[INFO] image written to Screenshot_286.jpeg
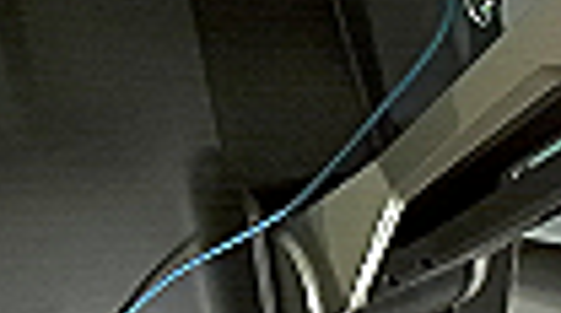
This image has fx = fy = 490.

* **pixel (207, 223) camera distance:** 40.0 centimeters.
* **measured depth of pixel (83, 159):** 37.8 centimeters.
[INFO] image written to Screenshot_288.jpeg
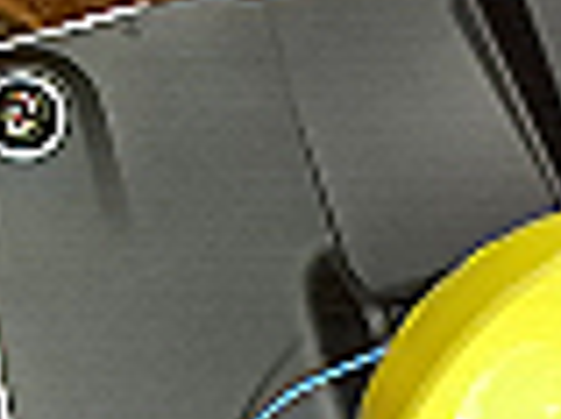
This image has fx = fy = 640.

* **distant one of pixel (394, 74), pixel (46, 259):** Pixel (394, 74).
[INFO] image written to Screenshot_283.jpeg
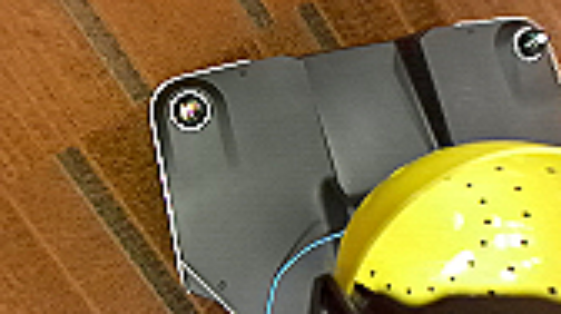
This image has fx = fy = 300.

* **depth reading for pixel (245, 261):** 40.4 centimeters.
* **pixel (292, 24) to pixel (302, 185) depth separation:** 28.3 centimeters.
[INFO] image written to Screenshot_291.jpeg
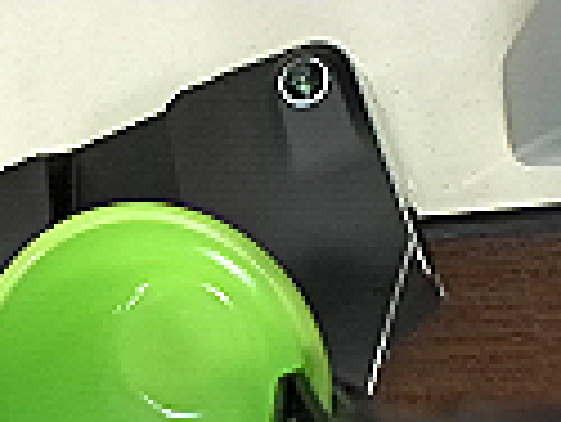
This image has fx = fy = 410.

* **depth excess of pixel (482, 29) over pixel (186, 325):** 47.5 centimeters.
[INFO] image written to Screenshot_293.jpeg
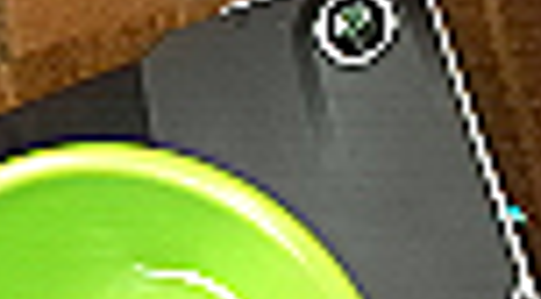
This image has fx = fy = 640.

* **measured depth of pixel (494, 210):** 39.9 centimeters.
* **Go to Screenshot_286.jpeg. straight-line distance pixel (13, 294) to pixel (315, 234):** 20.8 centimeters.
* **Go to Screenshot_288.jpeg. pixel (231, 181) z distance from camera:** 43.2 centimeters.
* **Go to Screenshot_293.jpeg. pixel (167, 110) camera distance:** 48.3 centimeters.
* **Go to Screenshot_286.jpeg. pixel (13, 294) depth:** 35.3 centimeters.
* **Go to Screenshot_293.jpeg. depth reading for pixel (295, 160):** 44.0 centimeters.
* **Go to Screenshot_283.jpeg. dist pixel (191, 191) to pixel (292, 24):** 49.3 centimeters.
